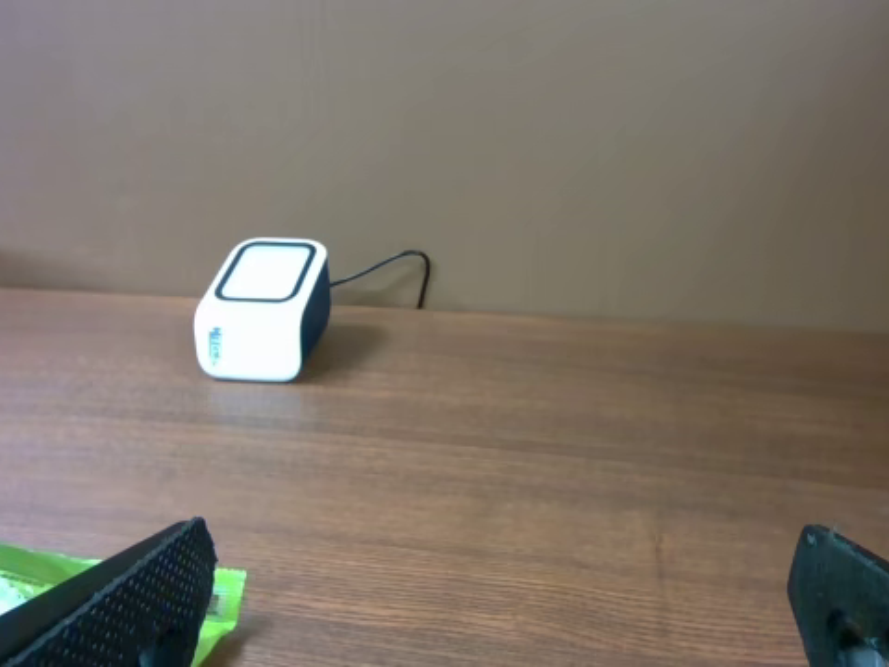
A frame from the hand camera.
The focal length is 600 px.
hand-frame displacement to the green packet (centimetres): 22.3 to the left, 14.9 down, 13.6 forward
